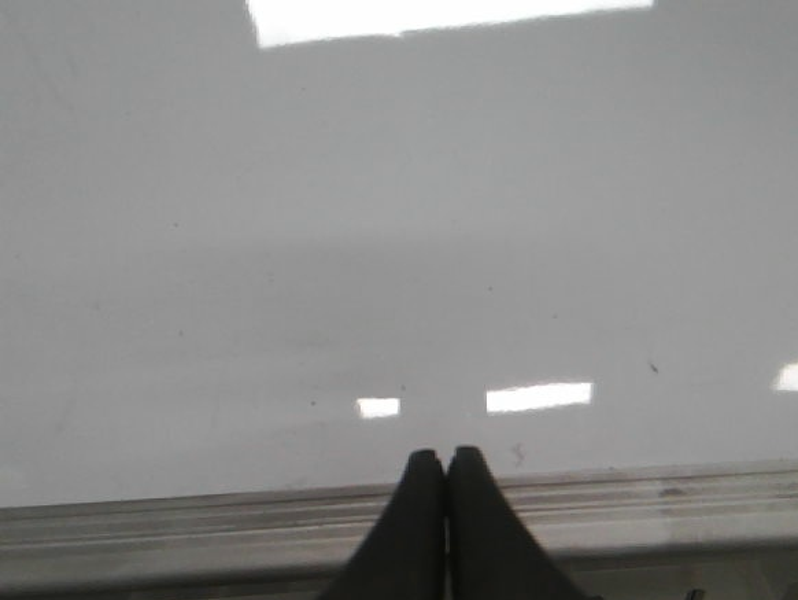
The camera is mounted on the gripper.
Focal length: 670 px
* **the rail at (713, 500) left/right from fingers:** 6.9 cm right
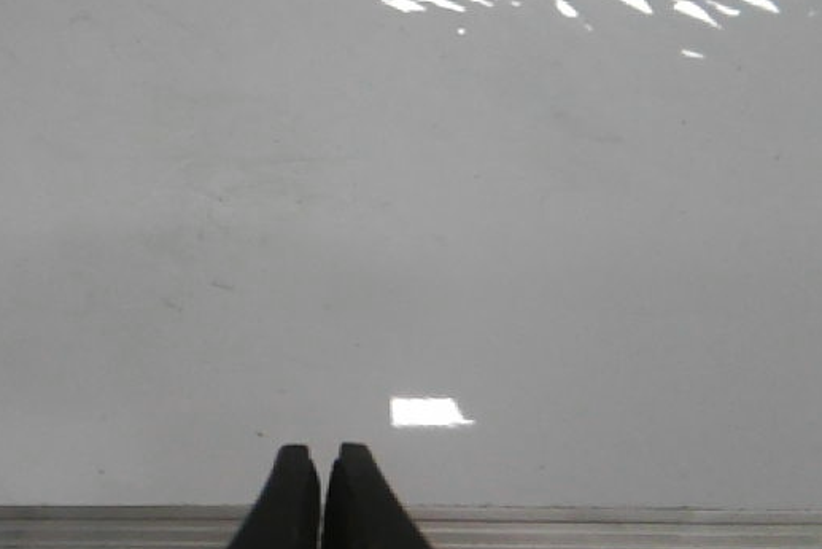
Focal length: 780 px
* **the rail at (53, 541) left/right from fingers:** 6.0 cm left
